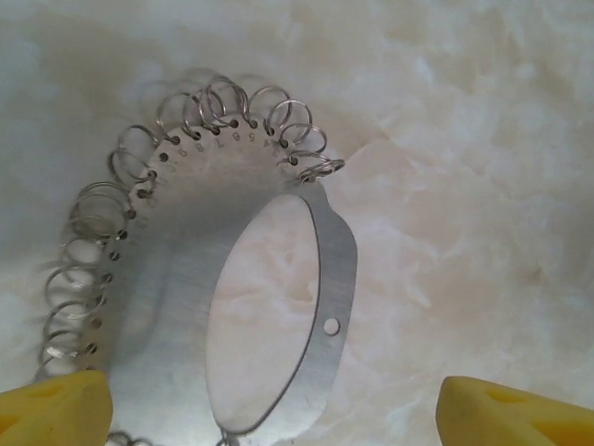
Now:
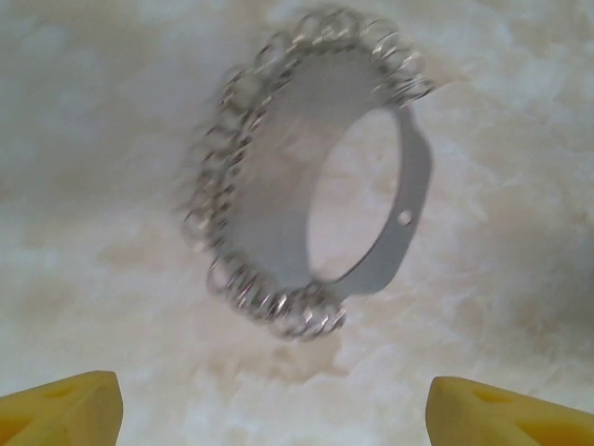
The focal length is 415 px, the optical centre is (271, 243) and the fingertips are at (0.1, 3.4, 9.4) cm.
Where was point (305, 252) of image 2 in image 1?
[207, 403]
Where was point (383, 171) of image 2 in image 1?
[297, 274]
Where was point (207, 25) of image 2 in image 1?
[31, 124]
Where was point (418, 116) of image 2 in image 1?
[332, 195]
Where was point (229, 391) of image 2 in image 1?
out of view
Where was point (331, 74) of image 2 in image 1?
[213, 162]
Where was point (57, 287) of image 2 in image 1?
out of view
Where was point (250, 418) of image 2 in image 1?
out of view
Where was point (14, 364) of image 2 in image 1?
out of view
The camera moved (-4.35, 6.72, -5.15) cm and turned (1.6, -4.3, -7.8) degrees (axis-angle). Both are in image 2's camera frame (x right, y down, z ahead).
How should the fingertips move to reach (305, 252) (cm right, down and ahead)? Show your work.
Same point in image 1: (207, 403)
Lens distortion: small
Without the rotation = (207, 403) rotated by (-1.6, 4.3, 7.8) degrees = (216, 407)
Shift in y = 407 - 252 = 155 px
Pixels from centre = 407 - 243 = 164 px
Depth = (focal length × move down - pixels from centre × move ahead) / shift = (415 × 6.72 - 164 × (-5.15)) / 155 = (2788.8 - (-844.6)) / 155 = 3633.4 / 155 = 23.4 cm
Right of the camera = (x - centre x) × depth / focal length = (305 - 271) × 23.4 / 415 = 1.9 cm
Down from the camera = (y - centre y) × depth / focal length = (252 - 243) × 23.4 / 415 = 0.5 cm
From the fingertips = (right, down, depth) - fingertips = (1.9, 0.5, 23.4) - (0.1, 3.4, 9.4) = (1.8, -2.9, 14.0) cm
Between the fingers? no
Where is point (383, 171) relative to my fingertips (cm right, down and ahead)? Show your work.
Same point in image 1: (297, 274)
Lens distortion: small
Without the rotation = (297, 274) rotated by (-1.6, 4.3, 7.8) degrees = (323, 291)
Shift in y = 291 - 171 = 120 px
Pixels from centre = 291 - 243 = 48 px
Depth = (focal length × move down - pixels from centre × move ahead) / shift = (415 × 6.72 - 48 × (-5.15)) / 120 = (2788.8 - (-247.2)) / 120 = 3036 / 120 = 25.3 cm
Right of the camera = (x - centre x) × depth / focal length = (383 - 271) × 25.3 / 415 = 6.8 cm
Down from the camera = (y - centre y) × depth / focal length = (171 - 243) × 25.3 / 415 = -4.4 cm
From the fingertips = (right, down, depth) - fingertips = (6.8, -4.4, 25.3) - (0.1, 3.4, 9.4) = (6.7, -7.8, 15.9) cm
Between the fingers? no
